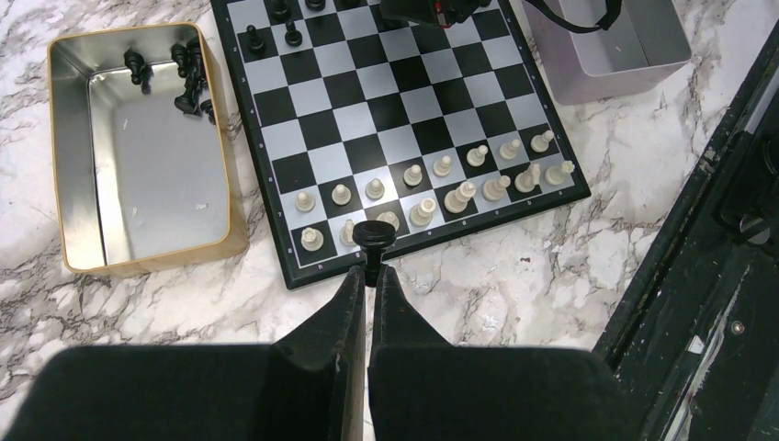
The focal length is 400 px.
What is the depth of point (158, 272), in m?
0.33
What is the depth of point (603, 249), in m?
0.37
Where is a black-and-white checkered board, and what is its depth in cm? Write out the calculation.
Location: (379, 98)
Endpoints: (250, 144), (536, 69)
Span in the image = sqrt((536 - 250)^2 + (144 - 69)^2) = 296 px
True span ≈ 27.7 cm
Depth = focal length * true span / span in the image = 400 * 27.7 / 296 = 37.4 cm
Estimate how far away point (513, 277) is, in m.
0.35
